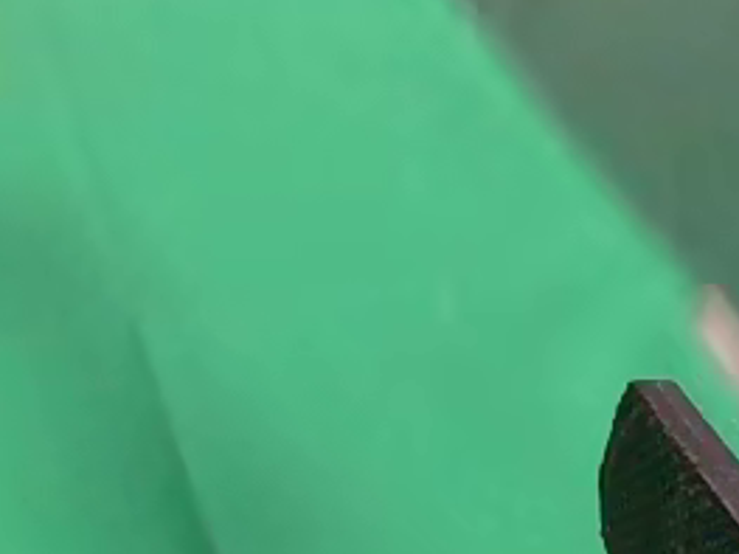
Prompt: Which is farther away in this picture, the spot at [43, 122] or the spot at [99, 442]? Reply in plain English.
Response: Of the spot at [43, 122] and the spot at [99, 442], the more remote from the camera is the spot at [43, 122].

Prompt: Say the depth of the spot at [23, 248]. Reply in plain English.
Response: In camera coordinates, the spot at [23, 248] has a depth of 80.4 centimeters.

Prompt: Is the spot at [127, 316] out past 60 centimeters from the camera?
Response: Yep

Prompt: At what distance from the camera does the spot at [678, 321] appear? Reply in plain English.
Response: From where the picture was taken, the spot at [678, 321] is about 76.3 centimeters away.

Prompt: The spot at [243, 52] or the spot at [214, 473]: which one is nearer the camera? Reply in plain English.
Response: When the spot at [243, 52] and the spot at [214, 473] are compared by distance to the camera, the closer is the spot at [214, 473].

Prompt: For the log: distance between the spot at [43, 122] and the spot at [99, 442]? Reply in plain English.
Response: Straight-line distance, the spot at [43, 122] to the spot at [99, 442]: 31.3 centimeters.

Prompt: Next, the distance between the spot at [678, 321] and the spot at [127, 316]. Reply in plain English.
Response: The segment joining the spot at [678, 321] and the spot at [127, 316] has a length of 33.0 centimeters.

